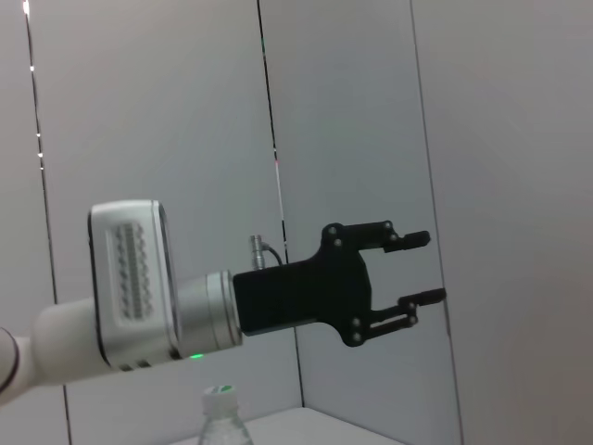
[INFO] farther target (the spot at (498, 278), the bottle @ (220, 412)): spot at (498, 278)
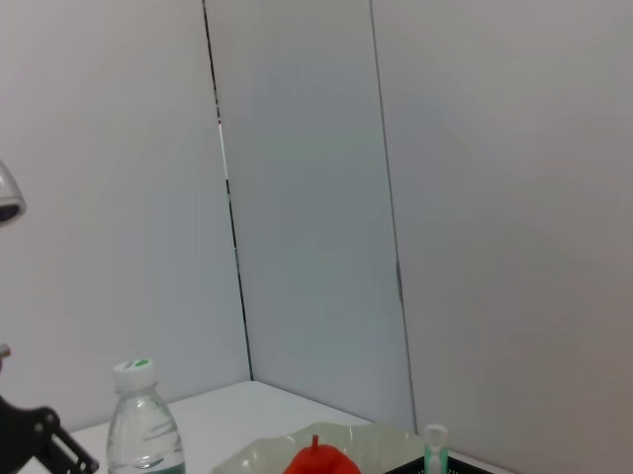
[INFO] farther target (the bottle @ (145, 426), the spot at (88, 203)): spot at (88, 203)
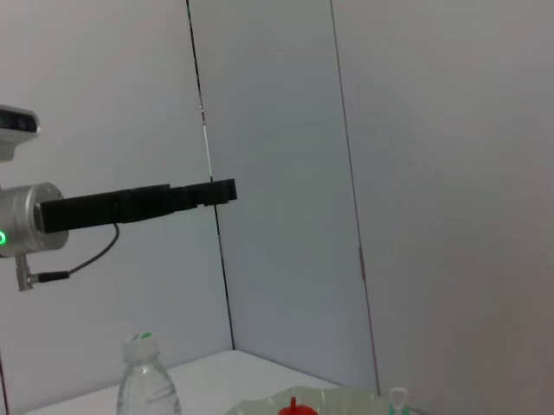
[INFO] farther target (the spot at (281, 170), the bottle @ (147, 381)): spot at (281, 170)
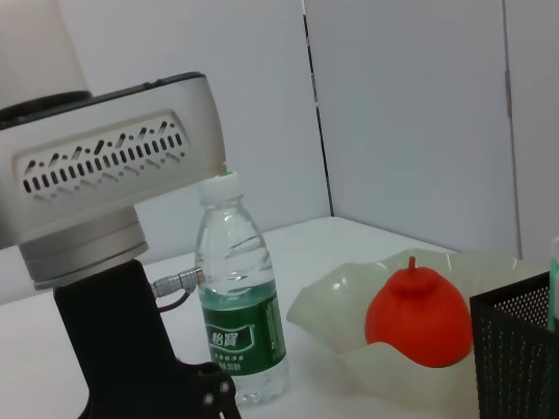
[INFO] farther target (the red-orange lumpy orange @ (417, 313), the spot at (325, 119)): spot at (325, 119)
